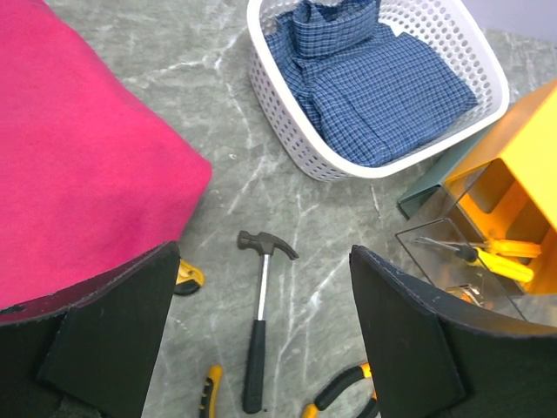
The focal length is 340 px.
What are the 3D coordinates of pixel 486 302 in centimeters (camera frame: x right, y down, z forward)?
(18.2, 8.0, 29.4)

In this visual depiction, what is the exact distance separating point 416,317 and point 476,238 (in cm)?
35.4

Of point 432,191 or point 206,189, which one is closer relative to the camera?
point 206,189

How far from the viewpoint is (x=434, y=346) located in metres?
0.071

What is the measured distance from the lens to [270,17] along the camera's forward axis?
381 millimetres

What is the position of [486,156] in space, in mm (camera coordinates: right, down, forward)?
(212, -56, 342)

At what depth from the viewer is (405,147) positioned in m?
0.408

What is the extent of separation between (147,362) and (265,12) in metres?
0.366

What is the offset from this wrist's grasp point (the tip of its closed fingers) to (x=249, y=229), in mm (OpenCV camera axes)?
(-24, 2, 211)

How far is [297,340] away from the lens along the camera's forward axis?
346mm

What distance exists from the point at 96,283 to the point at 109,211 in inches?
6.48

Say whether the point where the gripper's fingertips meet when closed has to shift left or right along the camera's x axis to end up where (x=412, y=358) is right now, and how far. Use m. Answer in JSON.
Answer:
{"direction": "right", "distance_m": 0.039}

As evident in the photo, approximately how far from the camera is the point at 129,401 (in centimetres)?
10.2

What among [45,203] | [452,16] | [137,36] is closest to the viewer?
[45,203]

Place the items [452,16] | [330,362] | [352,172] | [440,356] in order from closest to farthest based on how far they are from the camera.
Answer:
[440,356]
[352,172]
[330,362]
[452,16]

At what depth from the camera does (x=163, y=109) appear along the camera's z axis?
0.362m

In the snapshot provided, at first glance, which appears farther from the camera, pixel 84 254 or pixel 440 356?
pixel 84 254

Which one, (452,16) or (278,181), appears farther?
(452,16)

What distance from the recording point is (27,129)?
25.4 centimetres

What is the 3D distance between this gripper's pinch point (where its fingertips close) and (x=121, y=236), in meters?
0.141

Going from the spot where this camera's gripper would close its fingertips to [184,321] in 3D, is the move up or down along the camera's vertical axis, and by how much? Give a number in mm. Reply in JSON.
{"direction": "down", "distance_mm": 84}

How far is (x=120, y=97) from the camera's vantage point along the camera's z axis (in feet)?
0.921

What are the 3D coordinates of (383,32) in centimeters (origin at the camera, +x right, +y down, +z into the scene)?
(15.0, -25.3, 47.9)

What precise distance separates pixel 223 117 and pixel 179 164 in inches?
5.42

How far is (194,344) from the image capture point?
0.309 m

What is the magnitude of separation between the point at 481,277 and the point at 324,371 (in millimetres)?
176

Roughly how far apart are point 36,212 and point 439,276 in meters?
0.333
